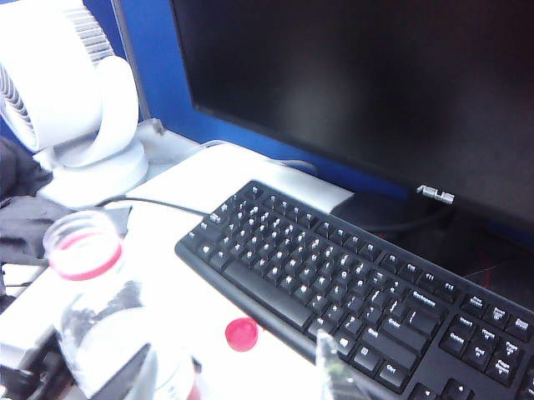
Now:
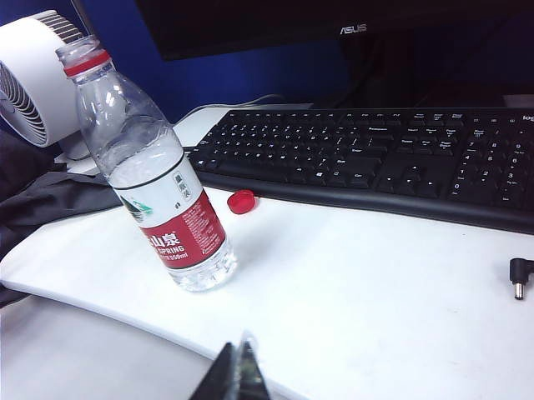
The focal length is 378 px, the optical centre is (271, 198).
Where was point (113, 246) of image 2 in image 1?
hidden
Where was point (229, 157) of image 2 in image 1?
[240, 256]
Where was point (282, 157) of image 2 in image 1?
[303, 287]
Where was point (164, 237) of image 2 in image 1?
out of view
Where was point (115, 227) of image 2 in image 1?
hidden
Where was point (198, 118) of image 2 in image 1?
[215, 161]
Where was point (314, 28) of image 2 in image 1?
[388, 168]
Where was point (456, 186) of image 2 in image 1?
out of view
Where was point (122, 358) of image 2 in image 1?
out of view
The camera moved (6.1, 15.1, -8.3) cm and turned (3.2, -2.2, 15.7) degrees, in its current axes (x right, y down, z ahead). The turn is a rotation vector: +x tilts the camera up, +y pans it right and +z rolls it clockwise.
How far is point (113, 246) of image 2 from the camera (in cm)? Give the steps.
Same point in image 1: hidden, so can't triangulate
Depth by eye ≈ 45.9 cm
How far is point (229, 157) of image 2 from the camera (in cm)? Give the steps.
Same point in image 1: (240, 256)
Lens distortion: small
With the camera's turn undone = (240, 256) rotated by (-3.2, 2.2, -15.7) degrees = (274, 282)
Disparity in y = 282 - 157 = 125 px
Pixels from centre = 282 - 198 = 84 px
Depth = (focal length * move down - pixels from centre * move ahead) / disparity = (378 * 15.1 - 84 * (-8.3)) / 125 = (5707.8 - (-697.2)) / 125 = 6405 / 125 = 51.2 cm
